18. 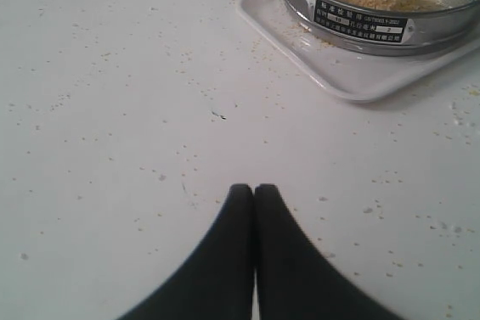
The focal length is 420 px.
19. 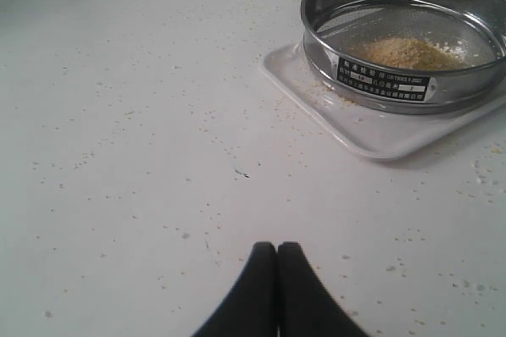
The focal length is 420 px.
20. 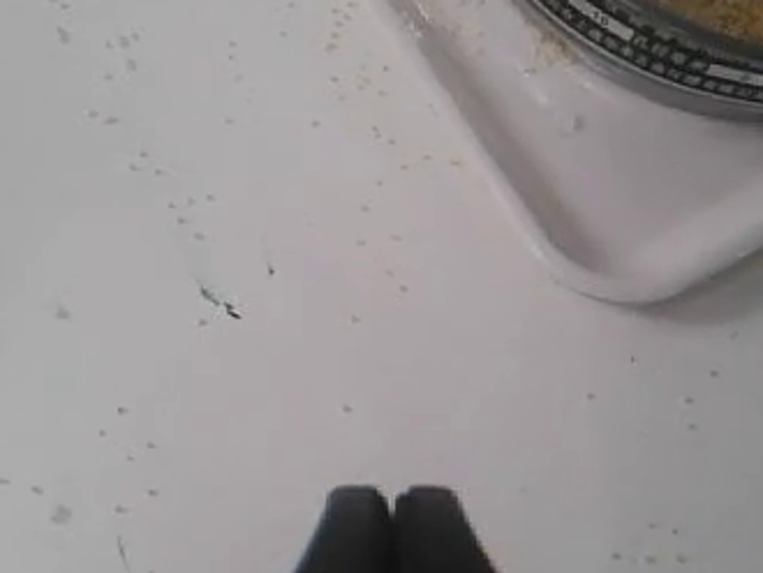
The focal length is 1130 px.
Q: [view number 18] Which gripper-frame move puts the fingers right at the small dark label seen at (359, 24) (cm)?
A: right by 9.0, up by 1.3 and forward by 24.0
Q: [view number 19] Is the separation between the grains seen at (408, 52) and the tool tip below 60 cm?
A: Yes.
